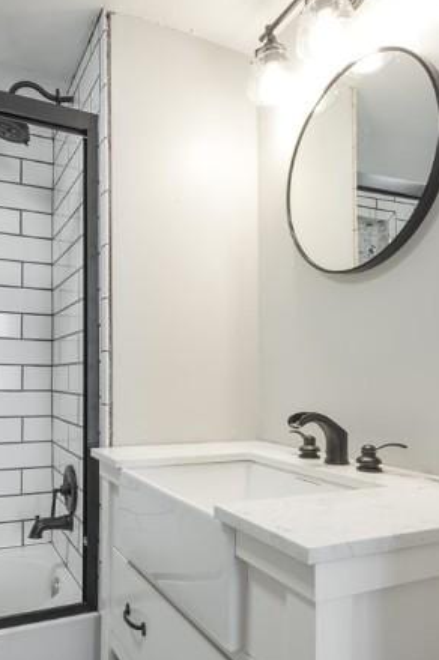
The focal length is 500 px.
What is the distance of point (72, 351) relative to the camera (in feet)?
6.29

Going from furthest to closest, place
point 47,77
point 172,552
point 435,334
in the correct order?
point 47,77 > point 435,334 > point 172,552

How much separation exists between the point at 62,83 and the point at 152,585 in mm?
1929

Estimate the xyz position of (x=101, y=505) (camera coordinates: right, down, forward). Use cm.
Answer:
(-36, 54, 147)

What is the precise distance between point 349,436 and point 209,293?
68 cm

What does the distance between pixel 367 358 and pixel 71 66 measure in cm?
157

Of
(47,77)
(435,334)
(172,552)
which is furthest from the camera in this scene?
(47,77)

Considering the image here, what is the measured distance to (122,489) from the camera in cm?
122

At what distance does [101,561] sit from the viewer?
1462mm

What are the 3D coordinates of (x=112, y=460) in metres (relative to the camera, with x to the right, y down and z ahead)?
(-0.28, 0.35, 1.28)

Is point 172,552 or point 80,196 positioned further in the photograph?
point 80,196

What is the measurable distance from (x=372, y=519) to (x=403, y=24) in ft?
3.79

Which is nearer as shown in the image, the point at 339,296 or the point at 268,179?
the point at 339,296

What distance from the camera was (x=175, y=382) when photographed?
1.64 metres

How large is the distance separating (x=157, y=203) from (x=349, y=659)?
1.40 m

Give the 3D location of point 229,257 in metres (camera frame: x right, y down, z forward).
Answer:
(0.03, -0.24, 1.78)

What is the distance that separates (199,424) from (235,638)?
0.96 m

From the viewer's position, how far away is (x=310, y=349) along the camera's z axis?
1.53 m

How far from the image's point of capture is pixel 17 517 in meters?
2.15

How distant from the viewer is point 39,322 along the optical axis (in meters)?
2.32

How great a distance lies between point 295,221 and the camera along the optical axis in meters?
1.60

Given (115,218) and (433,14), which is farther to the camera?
(115,218)

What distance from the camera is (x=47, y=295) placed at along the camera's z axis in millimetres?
2342
